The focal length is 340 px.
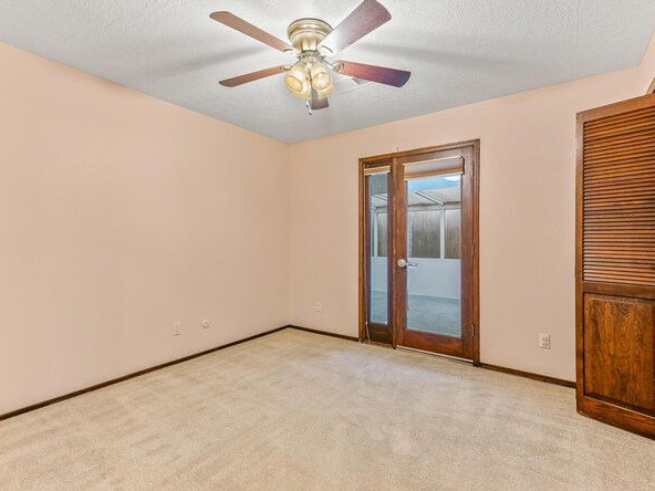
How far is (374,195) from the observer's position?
3959 millimetres

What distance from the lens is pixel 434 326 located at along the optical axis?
353 centimetres

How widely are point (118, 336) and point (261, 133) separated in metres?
2.66

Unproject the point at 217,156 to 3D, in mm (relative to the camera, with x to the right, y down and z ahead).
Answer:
(-1185, -959, 3668)

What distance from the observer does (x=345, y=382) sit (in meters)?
2.86

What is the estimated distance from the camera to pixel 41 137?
2.39 metres

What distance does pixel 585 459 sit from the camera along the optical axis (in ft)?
6.08

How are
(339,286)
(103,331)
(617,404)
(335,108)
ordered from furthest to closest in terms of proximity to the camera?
(339,286), (335,108), (103,331), (617,404)

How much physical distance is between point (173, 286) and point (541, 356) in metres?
3.34

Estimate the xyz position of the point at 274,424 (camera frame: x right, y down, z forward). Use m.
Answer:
(-0.34, 1.15, 2.19)

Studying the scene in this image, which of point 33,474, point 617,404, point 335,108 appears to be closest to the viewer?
point 33,474

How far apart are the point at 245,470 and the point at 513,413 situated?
179 cm

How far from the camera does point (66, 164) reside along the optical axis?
2.53 metres

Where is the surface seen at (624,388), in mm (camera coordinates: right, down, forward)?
(1832, 884, 2146)

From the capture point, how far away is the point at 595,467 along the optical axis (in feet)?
5.87

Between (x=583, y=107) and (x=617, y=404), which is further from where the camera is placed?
(x=583, y=107)

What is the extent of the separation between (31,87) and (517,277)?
13.2 ft

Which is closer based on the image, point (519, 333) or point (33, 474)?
point (33, 474)

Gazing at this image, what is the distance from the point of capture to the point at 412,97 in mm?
3103

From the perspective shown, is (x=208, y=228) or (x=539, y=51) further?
(x=208, y=228)

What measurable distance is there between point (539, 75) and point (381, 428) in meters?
2.85

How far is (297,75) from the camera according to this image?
202cm

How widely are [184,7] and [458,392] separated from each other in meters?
3.15
